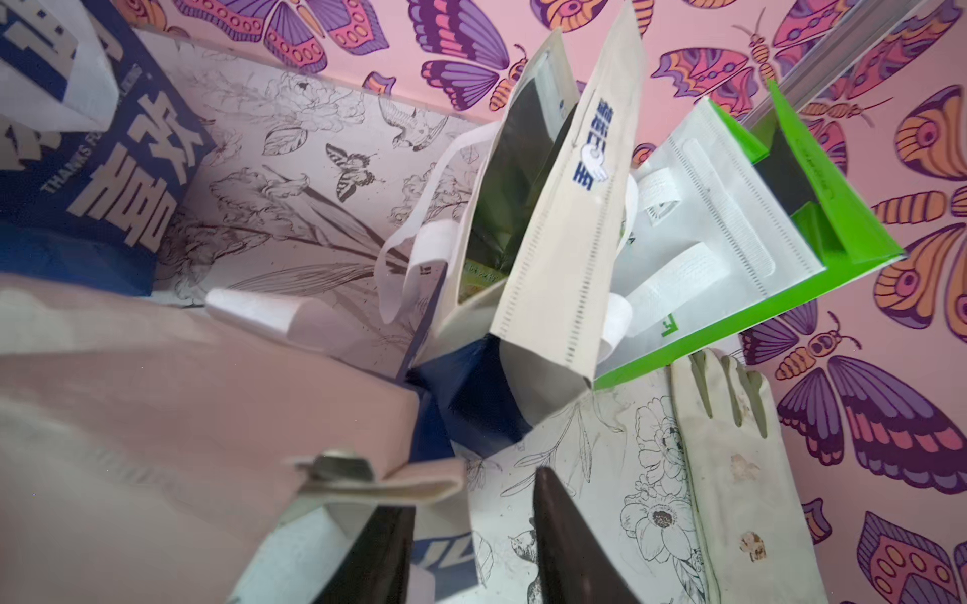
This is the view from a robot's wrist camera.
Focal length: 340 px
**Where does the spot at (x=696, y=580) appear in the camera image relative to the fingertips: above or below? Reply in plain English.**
The spot at (x=696, y=580) appears below the fingertips in the camera image.

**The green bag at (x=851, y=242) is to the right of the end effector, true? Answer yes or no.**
yes

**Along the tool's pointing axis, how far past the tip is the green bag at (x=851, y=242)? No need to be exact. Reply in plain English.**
The approach depth from the fingertips to the green bag at (x=851, y=242) is about 11 centimetres.

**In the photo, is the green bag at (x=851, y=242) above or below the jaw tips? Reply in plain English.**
The green bag at (x=851, y=242) appears above the jaw tips in the photo.

